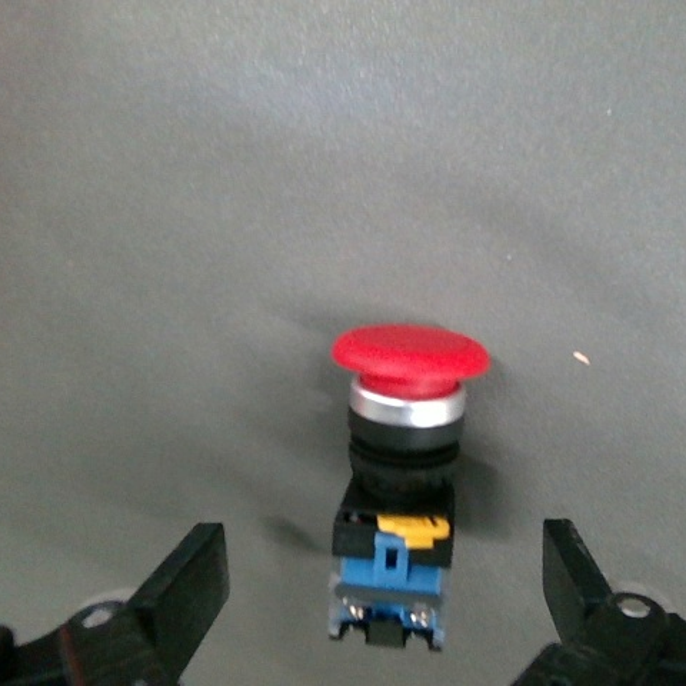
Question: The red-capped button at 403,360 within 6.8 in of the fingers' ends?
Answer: yes

